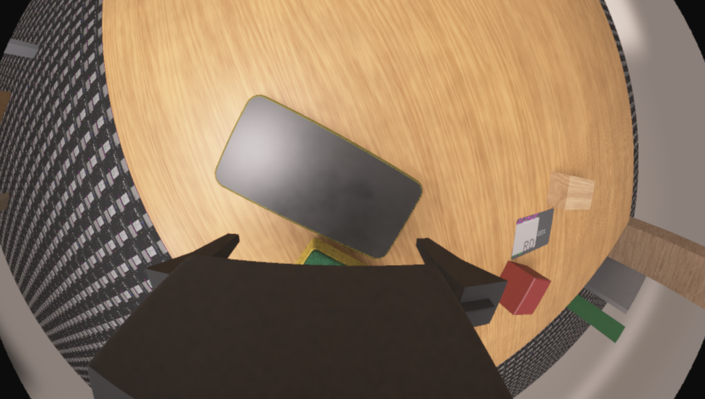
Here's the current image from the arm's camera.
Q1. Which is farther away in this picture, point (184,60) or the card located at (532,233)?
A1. the card located at (532,233)

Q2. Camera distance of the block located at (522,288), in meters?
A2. 0.203 m

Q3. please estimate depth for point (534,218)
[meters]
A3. 0.232 m

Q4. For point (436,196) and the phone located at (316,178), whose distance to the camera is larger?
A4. point (436,196)

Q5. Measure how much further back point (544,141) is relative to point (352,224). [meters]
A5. 0.029 m

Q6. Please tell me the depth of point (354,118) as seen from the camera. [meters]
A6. 0.173 m

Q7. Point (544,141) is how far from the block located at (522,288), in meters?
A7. 0.176 m

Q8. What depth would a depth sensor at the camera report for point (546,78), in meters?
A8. 0.195 m

